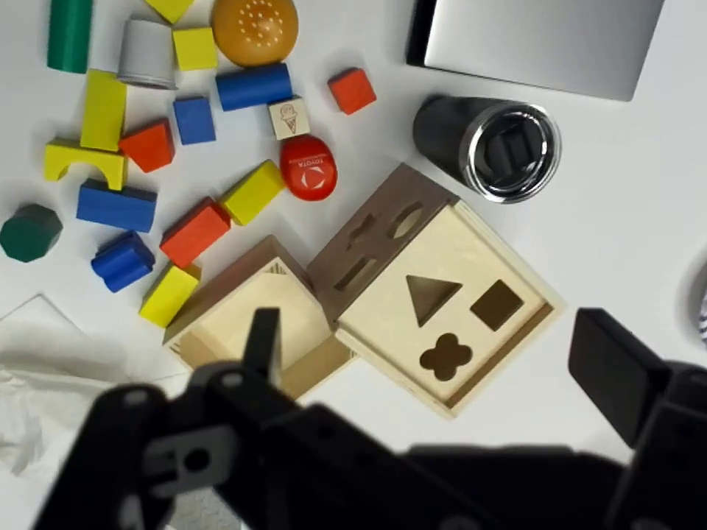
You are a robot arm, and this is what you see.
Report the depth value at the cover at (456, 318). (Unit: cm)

It's 45.2 centimeters away.

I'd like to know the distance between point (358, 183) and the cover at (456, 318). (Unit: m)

They're about 0.161 meters apart.

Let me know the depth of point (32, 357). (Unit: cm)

That's 50.6 centimeters.

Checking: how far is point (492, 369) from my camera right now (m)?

About 0.474 meters.

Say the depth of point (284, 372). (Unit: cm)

That's 54.7 centimeters.

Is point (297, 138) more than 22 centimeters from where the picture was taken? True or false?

True.

